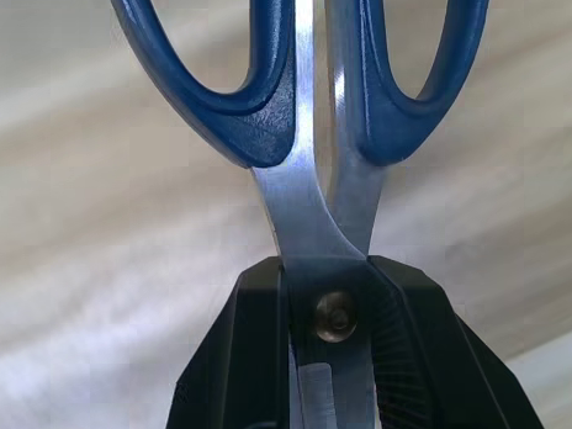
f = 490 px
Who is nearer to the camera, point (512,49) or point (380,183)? Point (380,183) is closer to the camera.
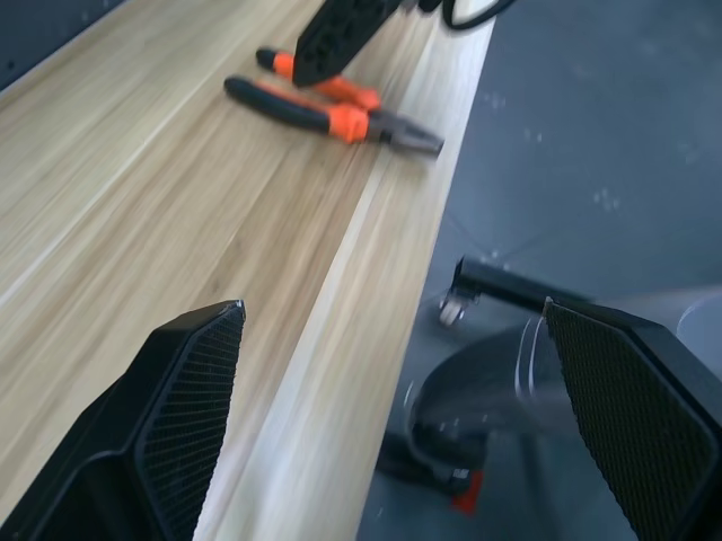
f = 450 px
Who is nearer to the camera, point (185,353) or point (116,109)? Point (185,353) is closer to the camera.
